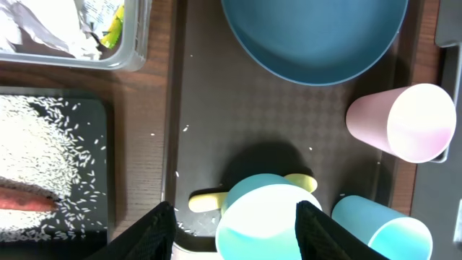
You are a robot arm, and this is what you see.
Question: Can you tell me which way the gripper should slide sideways to avoid the dark brown serving tray near (255, 123)?
Answer: left

Question: Which way must the carrot move to reach the pinkish-white cup, left or right?
Answer: right

Question: With the black tray near (76, 248) as the reference, is the pinkish-white cup to its left or right in the image?
Answer: right

Question: Which direction on screen, down or up, brings the carrot to the pinkish-white cup?
Answer: up

Question: Considering only down and up in the image, which one brings the gripper closer to the black tray near (76, 248)?
Answer: down

Question: To head to the dark brown serving tray near (255, 123), should the black tray near (76, 248) move down or up in the image?
Answer: up

